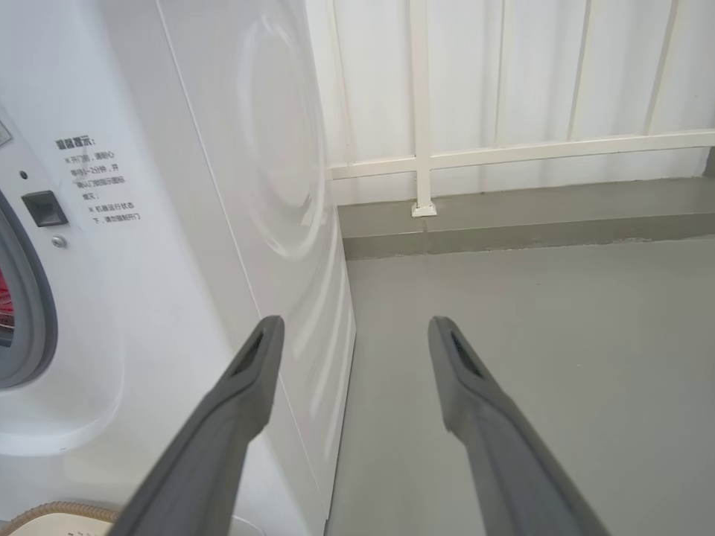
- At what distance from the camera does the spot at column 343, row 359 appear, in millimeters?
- I'd estimate 611 millimeters.
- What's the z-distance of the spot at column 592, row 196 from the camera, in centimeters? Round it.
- The depth is 109 centimeters.
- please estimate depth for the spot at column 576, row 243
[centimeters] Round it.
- About 100 centimeters from the camera.
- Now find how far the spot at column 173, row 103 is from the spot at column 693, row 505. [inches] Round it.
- About 27 inches, straight-line.
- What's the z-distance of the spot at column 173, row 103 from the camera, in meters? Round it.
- 0.19 meters, roughly.
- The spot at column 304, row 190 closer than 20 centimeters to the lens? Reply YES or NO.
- NO
